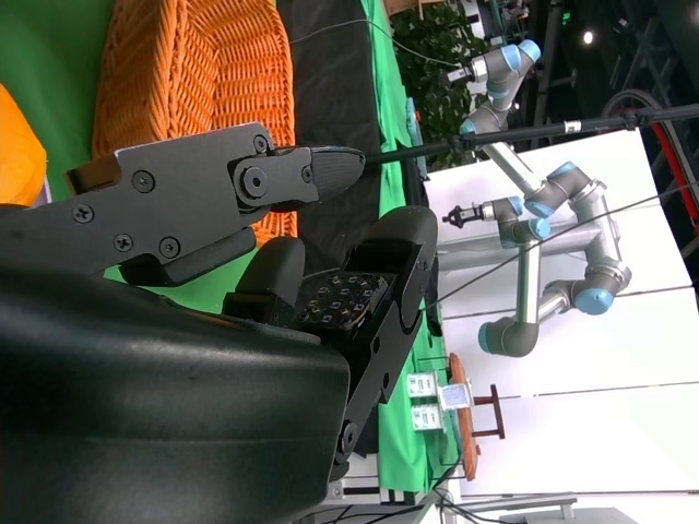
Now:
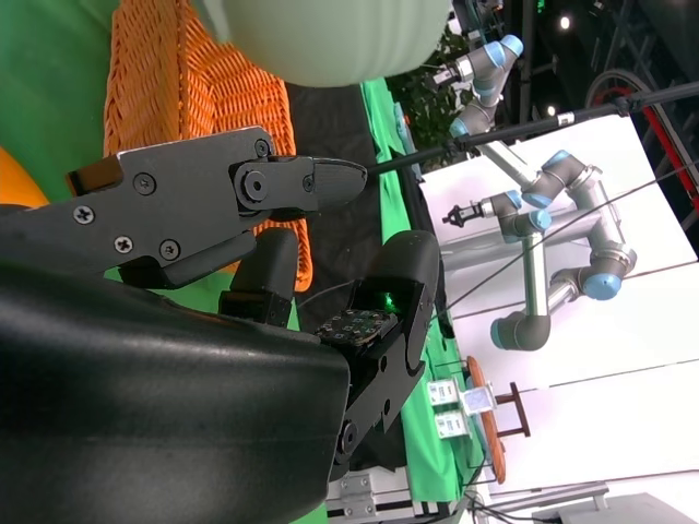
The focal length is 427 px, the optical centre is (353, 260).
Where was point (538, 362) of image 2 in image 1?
[523, 370]
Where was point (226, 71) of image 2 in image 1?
[234, 37]
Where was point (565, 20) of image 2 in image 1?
[588, 35]
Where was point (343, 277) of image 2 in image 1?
[336, 261]
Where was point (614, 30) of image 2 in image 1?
[636, 49]
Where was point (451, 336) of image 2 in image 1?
[438, 334]
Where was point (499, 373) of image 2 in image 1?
[482, 377]
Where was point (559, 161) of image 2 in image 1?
[565, 172]
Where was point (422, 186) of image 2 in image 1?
[426, 184]
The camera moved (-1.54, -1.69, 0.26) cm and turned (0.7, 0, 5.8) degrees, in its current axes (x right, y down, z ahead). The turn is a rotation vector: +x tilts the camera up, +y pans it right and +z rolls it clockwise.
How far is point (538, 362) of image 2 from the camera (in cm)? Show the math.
Same point in image 1: (523, 370)
Lens distortion: small
Without the rotation = (523, 370) rotated by (-0.7, 0, -5.8) degrees = (534, 358)
Disparity in x = 534 - 538 = -4 px, too small to triangulate
Depth ~ 190.6 cm
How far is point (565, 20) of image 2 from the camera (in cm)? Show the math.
Same point in image 1: (588, 35)
Lens distortion: small
Without the rotation = (588, 35) rotated by (-0.7, 0, -5.8) degrees = (563, 19)
Disparity in x = 563 - 565 = -2 px, too small to triangulate
Depth ~ 500.9 cm
